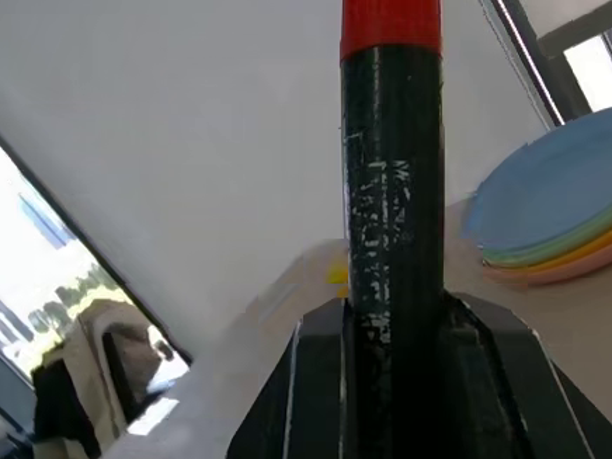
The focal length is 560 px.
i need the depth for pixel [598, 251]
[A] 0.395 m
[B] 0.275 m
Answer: A
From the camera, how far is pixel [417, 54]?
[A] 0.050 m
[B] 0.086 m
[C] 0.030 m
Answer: B
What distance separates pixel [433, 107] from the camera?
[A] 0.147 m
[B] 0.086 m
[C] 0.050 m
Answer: B
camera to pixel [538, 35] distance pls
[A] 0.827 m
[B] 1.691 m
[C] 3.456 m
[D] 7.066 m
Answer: A
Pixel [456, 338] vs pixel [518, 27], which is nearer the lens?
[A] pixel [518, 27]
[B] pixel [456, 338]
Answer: B
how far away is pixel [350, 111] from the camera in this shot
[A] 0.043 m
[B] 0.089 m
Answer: B
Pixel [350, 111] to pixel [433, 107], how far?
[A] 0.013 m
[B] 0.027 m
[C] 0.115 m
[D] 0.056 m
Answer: A
